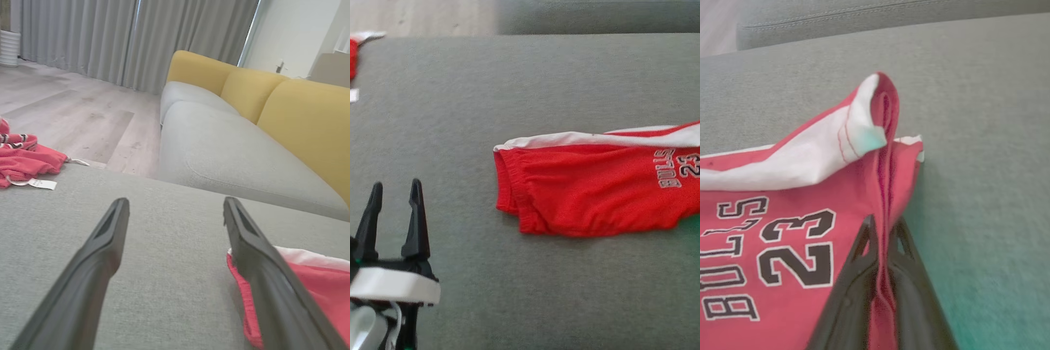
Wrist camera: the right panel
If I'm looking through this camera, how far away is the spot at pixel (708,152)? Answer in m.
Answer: 0.194 metres
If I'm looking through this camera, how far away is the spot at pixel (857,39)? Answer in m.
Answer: 0.272 metres
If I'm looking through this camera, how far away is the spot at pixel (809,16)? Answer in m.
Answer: 0.409 metres
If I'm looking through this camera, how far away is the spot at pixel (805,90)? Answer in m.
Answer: 0.223 metres
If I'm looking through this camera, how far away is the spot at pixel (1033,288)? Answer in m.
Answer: 0.111 metres
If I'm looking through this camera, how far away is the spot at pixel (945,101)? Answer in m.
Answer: 0.188 metres
